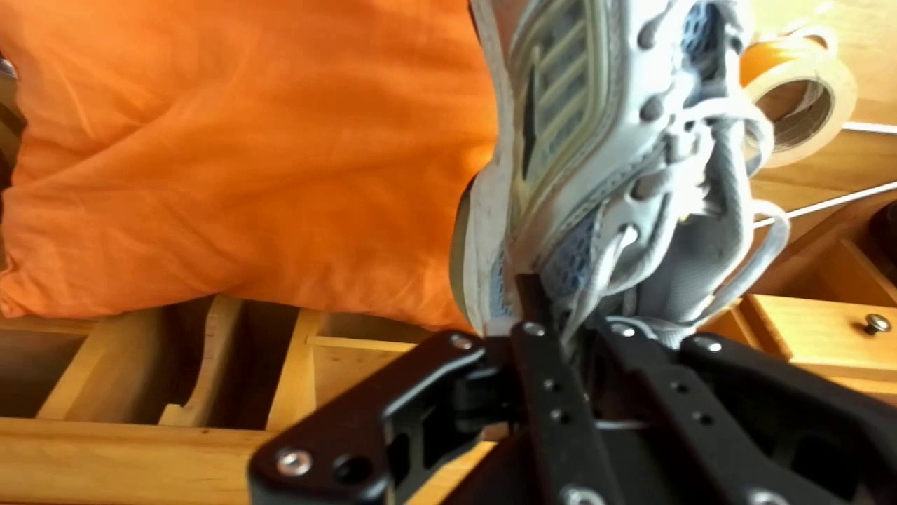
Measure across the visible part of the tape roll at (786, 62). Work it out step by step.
Physical size ≈ 11.6 cm
Edges: (784, 38), (819, 149)
Size in pixels = √((819 − 784)² + (149 − 38)²) = 116 px
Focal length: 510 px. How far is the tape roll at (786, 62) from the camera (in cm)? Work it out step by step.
Distance = focal length × physical size ÷ size in pixels = 510 × 11.6 ÷ 116 = 51.0 cm
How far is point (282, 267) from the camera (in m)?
0.351
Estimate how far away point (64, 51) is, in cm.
25.9
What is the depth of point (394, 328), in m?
0.431
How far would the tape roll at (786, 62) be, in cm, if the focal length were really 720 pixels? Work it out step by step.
Distance = focal length × physical size ÷ size in pixels = 720 × 11.6 ÷ 116 = 72.0 cm
